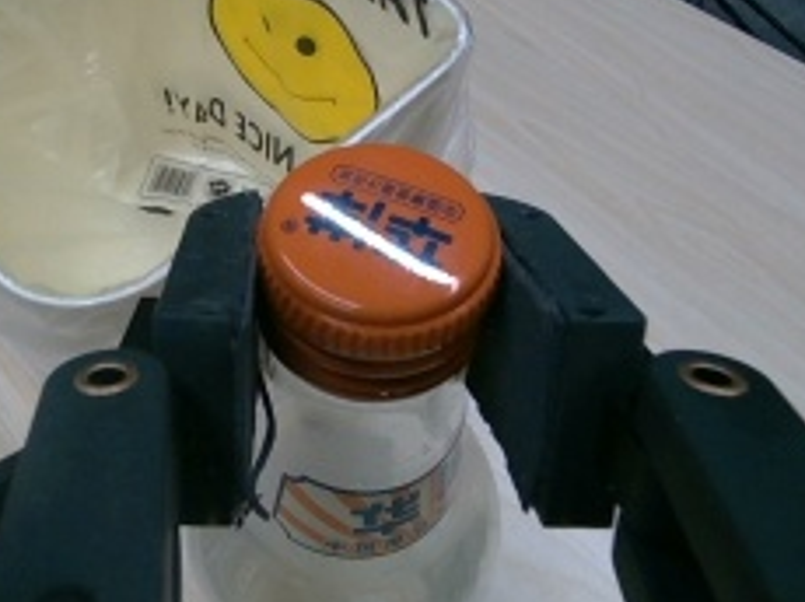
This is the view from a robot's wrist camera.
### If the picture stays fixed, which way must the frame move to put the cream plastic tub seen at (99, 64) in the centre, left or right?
Left.

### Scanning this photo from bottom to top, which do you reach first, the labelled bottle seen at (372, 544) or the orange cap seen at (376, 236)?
The labelled bottle.

